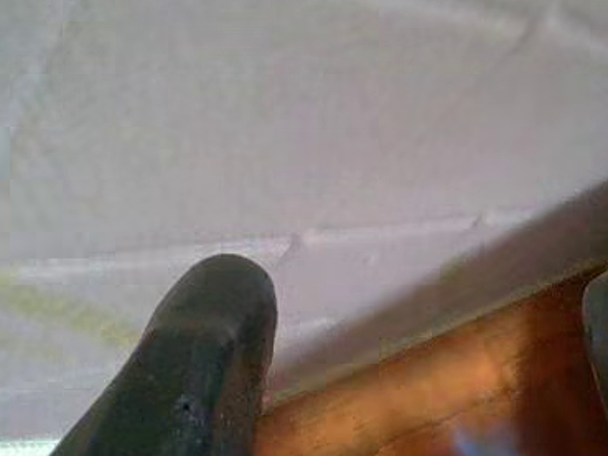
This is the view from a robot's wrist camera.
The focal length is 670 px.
Query: Please tell me the depth of the point at x=5, y=23 as seen from the camera. Use a full sentence.
Result: Relative to the camera, the point at x=5, y=23 sits at a depth of 5.0 in.
Query: Report the depth value at the point at x=442, y=153. Use a full sentence.
Result: The point at x=442, y=153 lies at roughly 9.4 in from the camera.
Query: distance from camera to the point at x=107, y=313? Use a full sentence.
Result: The point at x=107, y=313 appears at a camera distance of 10.1 in.
Query: In this picture, how far from the camera is the point at x=60, y=236? Use a full sentence.
Result: Looking through the camera, the point at x=60, y=236 is about 7.8 in away.
